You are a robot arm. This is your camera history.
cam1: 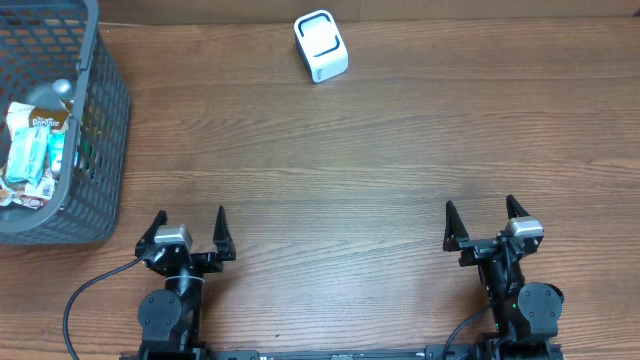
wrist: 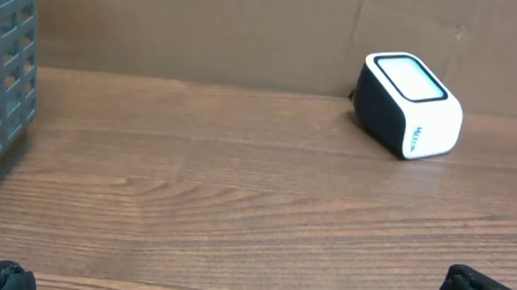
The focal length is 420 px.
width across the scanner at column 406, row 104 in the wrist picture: 14.6 cm
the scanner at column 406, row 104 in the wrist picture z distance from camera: 46.5 cm
